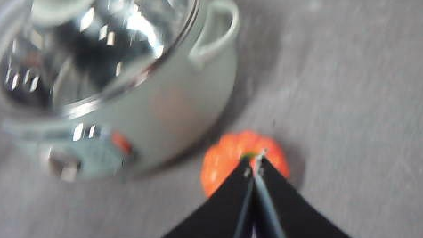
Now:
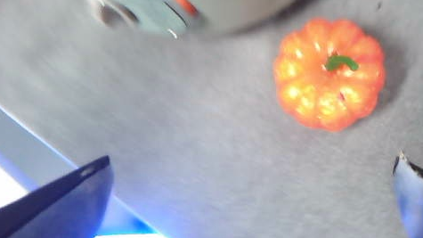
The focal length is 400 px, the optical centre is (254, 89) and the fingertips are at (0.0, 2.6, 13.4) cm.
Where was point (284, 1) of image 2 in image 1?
[200, 130]
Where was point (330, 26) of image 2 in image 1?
[237, 136]
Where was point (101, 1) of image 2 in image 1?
[49, 153]
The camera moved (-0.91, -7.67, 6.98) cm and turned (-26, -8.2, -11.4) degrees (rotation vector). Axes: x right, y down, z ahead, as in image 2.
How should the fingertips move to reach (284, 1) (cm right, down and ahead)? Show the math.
Match in image 1: (200, 130)
Lens distortion: small
Without the rotation = (200, 130) rotated by (26, 8.2, 11.4) degrees = (268, -63)
Parallax in y = -63 - 1 = -64 px
Pixels from centre = -63 - 89 = -152 px
Depth = (focal length · move down - pixels from centre · move ahead) / parallax = (400 · (-7.67) - (-152) · 6.98) / (-64) = (-3068 - (-1060.96)) / (-64) = -2007.04 / (-64) = 31.4 cm
Right of the camera = (x - centre x) · depth / focal length = (284 - 254) · 31.4 / 400 = 2.4 cm
Down from the camera = (y - centre y) · depth / focal length = (1 - 89) · 31.4 / 400 = -6.9 cm
From the fingertips = (right, down, depth) - fingertips = (2.4, -6.9, 31.4) - (0.0, 2.6, 13.4) = (2.4, -9.5, 18.0) cm
If I closed now, would that point be between the fingertips? no
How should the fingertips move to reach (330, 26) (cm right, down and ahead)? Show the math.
Match in image 1: (237, 136)
Lens distortion: small
Without the rotation = (237, 136) rotated by (26, 8.2, 11.4) degrees = (305, -49)
Parallax in y = -49 - 26 = -75 px
Pixels from centre = -49 - 89 = -138 px
Depth = (focal length · move down - pixels from centre · move ahead) / parallax = (400 · (-7.67) - (-138) · 6.98) / (-75) = (-3068 - (-963.24)) / (-75) = -2104.76 / (-75) = 28.1 cm
Right of the camera = (x - centre x) · depth / focal length = (330 - 254) · 28.1 / 400 = 5.3 cm
Down from the camera = (y - centre y) · depth / focal length = (26 - 89) · 28.1 / 400 = -4.4 cm
From the fingertips = (right, down, depth) - fingertips = (5.3, -4.4, 28.1) - (0.0, 2.6, 13.4) = (5.3, -7.0, 14.7) cm
If I closed now, would that point be between the fingertips? no
